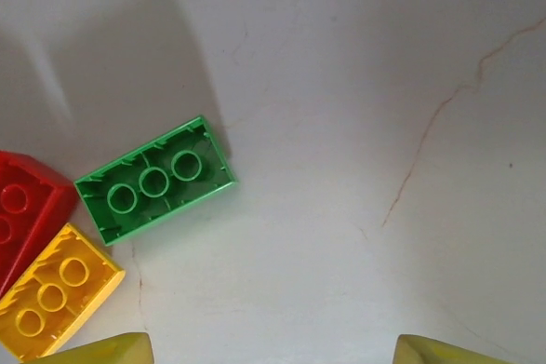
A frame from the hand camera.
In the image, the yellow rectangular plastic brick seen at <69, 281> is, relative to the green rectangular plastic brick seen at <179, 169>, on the left.
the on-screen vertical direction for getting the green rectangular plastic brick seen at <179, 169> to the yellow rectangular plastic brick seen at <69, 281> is down
